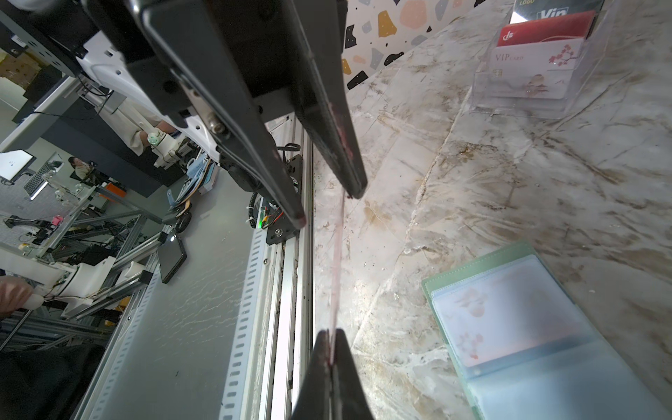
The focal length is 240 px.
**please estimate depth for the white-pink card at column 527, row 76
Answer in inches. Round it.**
11

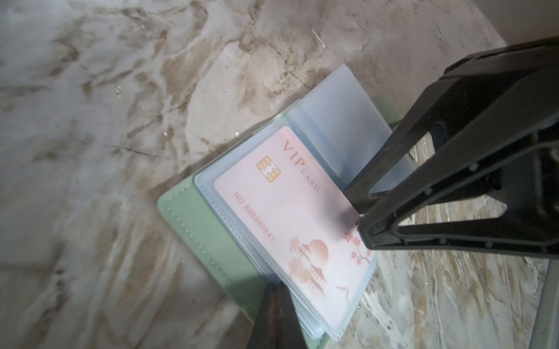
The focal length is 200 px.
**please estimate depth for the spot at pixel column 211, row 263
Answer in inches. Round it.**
4

